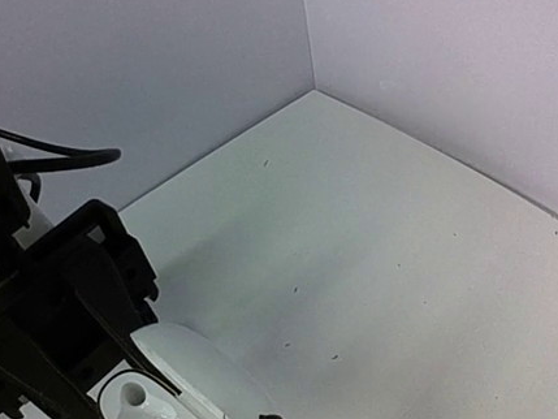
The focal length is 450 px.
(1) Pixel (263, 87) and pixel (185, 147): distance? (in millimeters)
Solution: roughly 172 mm
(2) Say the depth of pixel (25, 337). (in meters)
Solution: roughly 0.14 m
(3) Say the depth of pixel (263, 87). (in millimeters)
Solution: roughly 740 mm
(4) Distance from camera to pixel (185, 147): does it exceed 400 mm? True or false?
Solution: true
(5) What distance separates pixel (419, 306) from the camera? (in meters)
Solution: roughly 0.48 m
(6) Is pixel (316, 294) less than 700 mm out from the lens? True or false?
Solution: true
